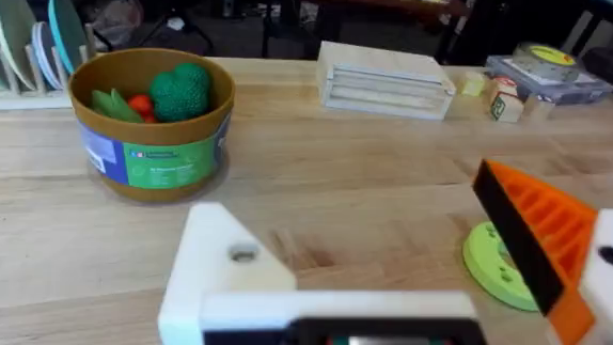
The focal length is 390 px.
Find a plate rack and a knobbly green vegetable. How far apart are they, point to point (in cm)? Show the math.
Plate rack: pixel (24, 100), depth ≈ 43.9 cm
Knobbly green vegetable: pixel (179, 88), depth ≈ 35.9 cm
Offset in the image plane ≈ 20.0 cm
Depth offset = 43.9 - 35.9 = 8.0 cm
Distance = sqrt(offset in the image plane^2 + depth offset^2) = sqrt(20.0^2 + 8.0^2) = 21.5 cm
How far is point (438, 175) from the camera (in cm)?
46.9
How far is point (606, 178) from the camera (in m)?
0.522
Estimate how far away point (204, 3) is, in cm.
324.3
